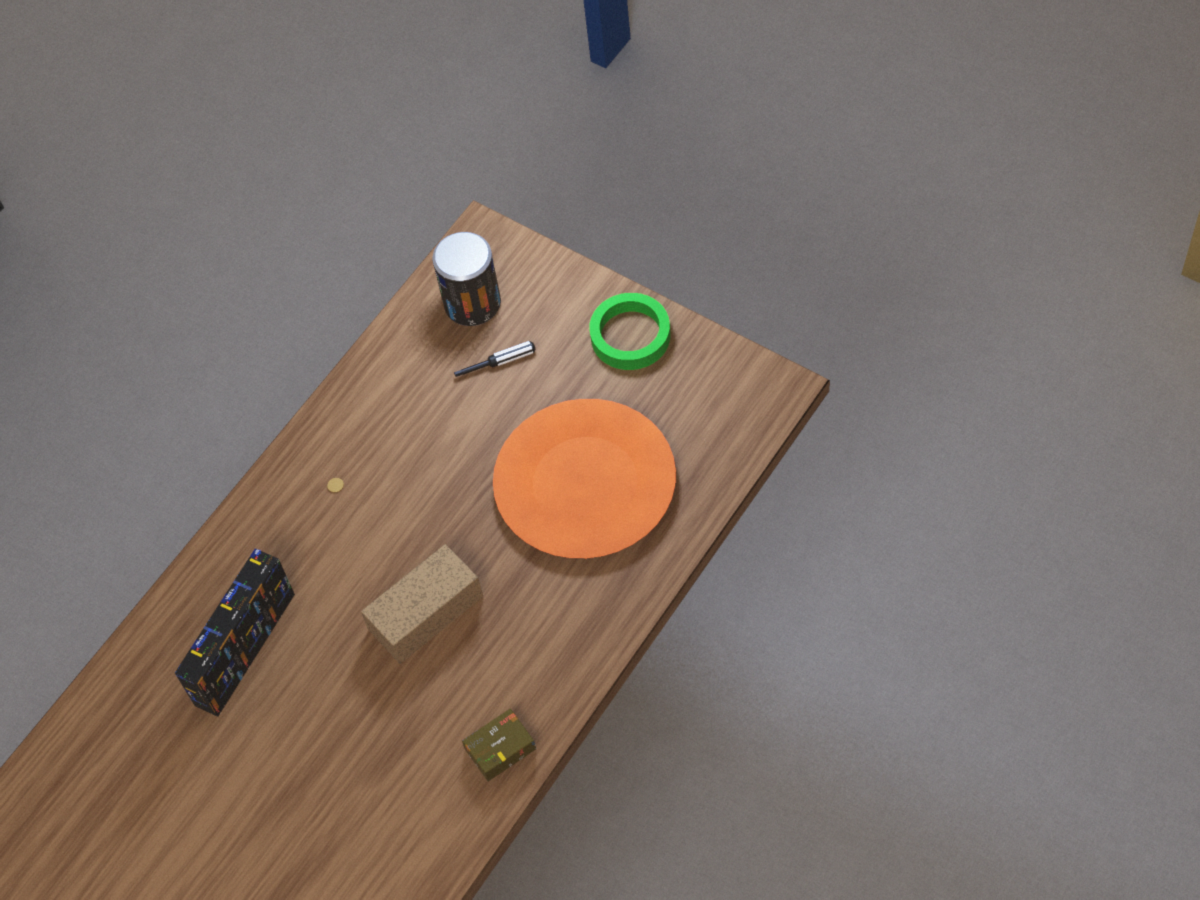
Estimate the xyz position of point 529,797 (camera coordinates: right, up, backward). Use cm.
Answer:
(-7.9, -39.1, -233.9)

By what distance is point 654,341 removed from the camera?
260.5 cm

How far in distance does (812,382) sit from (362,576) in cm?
60.4

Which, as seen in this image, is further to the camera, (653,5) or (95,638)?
(653,5)

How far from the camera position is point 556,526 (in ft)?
8.212

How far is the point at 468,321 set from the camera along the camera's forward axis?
2.653 meters

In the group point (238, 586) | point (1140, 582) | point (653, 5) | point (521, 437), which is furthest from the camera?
point (653, 5)

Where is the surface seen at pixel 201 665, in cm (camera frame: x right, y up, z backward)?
(-44.9, -24.3, -234.6)

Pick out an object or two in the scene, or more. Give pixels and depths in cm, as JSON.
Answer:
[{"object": "plate", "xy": [584, 478], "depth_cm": 253.6}, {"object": "box", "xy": [235, 632], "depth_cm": 237.4}]

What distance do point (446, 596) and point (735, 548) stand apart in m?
1.199

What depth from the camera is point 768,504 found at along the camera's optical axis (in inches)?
140.97

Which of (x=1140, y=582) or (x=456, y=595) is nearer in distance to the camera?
(x=456, y=595)

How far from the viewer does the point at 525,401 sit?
260.3 centimetres

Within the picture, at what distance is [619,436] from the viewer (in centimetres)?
255.8

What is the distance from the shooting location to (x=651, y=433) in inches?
100.34

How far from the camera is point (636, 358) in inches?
102.15

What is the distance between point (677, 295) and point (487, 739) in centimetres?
161.0

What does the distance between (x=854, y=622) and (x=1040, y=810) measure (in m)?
0.431
